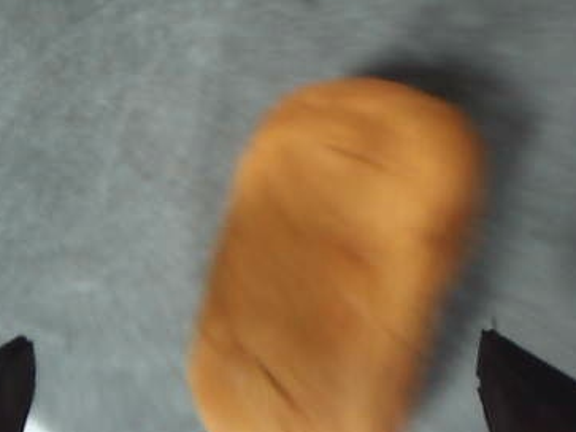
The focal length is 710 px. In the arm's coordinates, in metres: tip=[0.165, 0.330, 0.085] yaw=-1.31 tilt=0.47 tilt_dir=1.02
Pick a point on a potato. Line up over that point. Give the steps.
Potato: at (338, 283)
Spot straight below the gripper: (279, 343)
Gap right in the picture ≈ 0.011 m
Gap up in the picture ≈ 0.013 m
Picture right, in the arm's axes = (cos(yaw), sin(yaw)) = (cos(-1.31), sin(-1.31)) = (0.258, -0.966)
Picture up, in the arm's axes = (-sin(yaw), cos(yaw)) = (0.966, 0.258)
Move = gap right × picture right + gap up × picture up = 0.011 × (0.258, -0.966) + 0.013 × (0.966, 0.258) = (0.015, -0.007) m
Target = tip + move = (0.165, 0.330) + (0.015, -0.007) = (0.180, 0.323) m
Length of the move = √(0.015² + (-0.007)²) = 0.017 m
Lined up to begin with (within 0.02 m)? 0.017 < 0.02, so yes
